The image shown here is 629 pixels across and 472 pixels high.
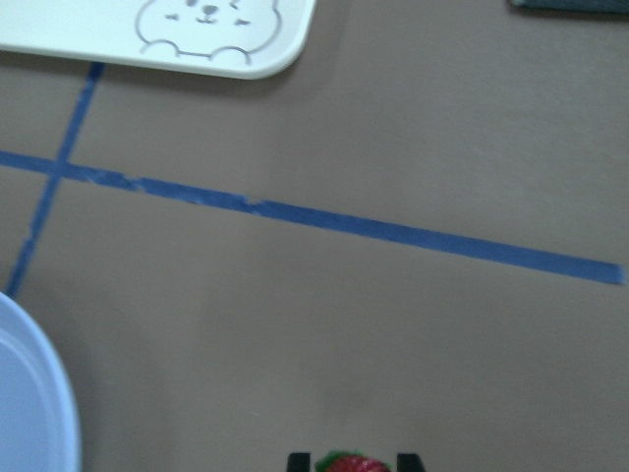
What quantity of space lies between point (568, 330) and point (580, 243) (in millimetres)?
43

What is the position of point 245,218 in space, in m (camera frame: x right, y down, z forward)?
(-0.040, -0.009, 0.256)

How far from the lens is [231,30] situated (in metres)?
0.290

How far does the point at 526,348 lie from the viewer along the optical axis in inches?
8.37

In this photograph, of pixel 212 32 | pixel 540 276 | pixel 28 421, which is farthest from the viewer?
pixel 212 32

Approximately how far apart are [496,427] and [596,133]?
15.7 centimetres

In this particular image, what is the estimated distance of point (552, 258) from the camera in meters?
0.222

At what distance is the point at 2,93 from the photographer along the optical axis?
1.038ft

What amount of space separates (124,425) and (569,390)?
218 millimetres

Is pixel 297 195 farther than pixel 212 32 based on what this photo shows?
No

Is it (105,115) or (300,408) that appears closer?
(300,408)

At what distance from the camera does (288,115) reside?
27.0 cm

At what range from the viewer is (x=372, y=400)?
0.218 m

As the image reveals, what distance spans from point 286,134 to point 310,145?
0.054ft

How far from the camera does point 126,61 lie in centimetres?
29.6

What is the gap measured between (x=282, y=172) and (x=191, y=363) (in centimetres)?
11.5

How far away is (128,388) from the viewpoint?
0.242 m

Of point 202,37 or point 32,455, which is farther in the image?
point 202,37

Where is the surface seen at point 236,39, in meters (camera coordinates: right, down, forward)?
(-0.050, -0.123, 0.287)

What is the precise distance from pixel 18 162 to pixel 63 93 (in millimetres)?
55

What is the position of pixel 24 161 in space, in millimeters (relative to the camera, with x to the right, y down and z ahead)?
(-191, -48, 297)

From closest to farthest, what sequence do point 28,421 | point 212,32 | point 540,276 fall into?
point 540,276 < point 28,421 < point 212,32

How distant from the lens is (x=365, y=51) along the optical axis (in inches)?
10.76
